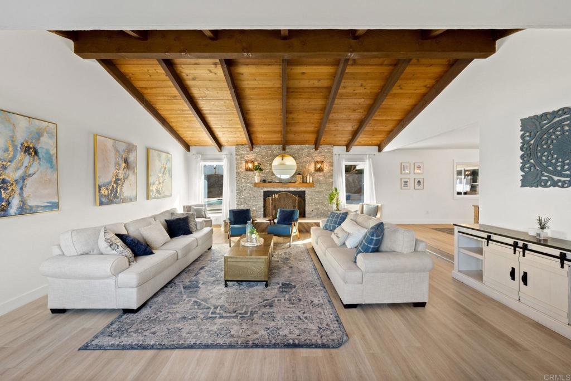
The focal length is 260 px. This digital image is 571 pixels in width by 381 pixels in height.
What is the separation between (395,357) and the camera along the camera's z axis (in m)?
2.13

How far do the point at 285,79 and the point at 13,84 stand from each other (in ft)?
12.2

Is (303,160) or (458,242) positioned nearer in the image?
(458,242)

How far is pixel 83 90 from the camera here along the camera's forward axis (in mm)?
4008

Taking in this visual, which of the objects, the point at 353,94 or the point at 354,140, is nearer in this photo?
the point at 353,94

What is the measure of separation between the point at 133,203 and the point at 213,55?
347 centimetres

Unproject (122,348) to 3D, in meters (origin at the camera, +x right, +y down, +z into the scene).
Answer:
(-1.41, 1.38, 2.23)

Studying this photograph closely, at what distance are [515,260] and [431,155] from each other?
656 centimetres

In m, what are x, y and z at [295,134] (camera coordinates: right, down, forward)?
(0.31, -1.66, 7.66)

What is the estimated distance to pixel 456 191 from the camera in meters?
8.73

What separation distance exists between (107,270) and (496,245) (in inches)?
178

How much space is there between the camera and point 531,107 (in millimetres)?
3148

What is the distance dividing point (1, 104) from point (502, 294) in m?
6.16

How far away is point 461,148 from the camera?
325 inches

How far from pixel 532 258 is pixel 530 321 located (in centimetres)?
65

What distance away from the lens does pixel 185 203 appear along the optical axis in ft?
27.5

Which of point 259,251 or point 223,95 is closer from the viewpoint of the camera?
point 259,251

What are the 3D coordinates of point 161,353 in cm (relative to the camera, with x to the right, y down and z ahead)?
(-105, 139, 218)

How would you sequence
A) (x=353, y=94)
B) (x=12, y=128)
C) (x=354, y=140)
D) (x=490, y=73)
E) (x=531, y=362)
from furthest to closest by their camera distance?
(x=354, y=140) > (x=353, y=94) > (x=490, y=73) > (x=12, y=128) > (x=531, y=362)

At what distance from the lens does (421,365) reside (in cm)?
203

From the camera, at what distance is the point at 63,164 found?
3670 millimetres

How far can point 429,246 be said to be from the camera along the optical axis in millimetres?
5617

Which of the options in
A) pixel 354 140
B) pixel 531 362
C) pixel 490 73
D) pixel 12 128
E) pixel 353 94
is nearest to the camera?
pixel 531 362
